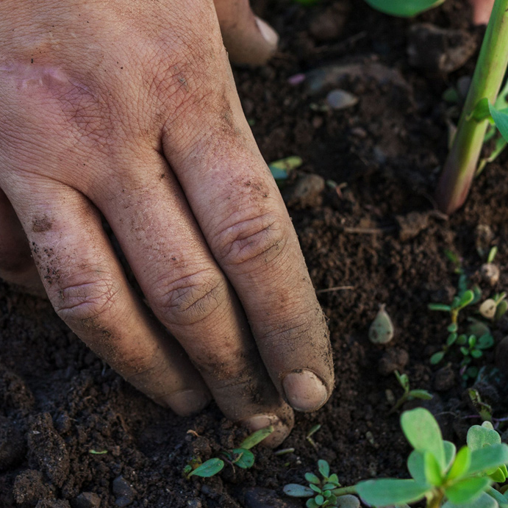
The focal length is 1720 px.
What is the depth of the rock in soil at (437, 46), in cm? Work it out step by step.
Opposite edges: (406, 48), (476, 48)
True size ~ 2.1 cm
Size in pixels = 476 - 406 = 70 px
Distance from the camera = focal length * true size / size in pixels = 1720 * 2.1 / 70 = 51.6 cm
